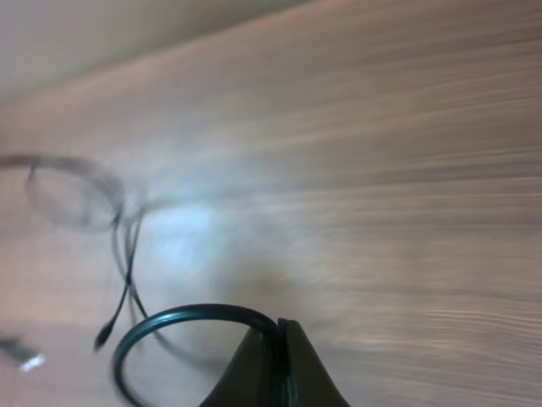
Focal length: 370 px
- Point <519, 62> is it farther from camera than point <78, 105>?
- No.
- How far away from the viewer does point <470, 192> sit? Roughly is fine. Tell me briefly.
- The photo places point <470, 192> at a depth of 32cm.
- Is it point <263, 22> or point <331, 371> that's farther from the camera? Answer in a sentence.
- Between point <263, 22> and point <331, 371>, the greater distance from the camera belongs to point <263, 22>.
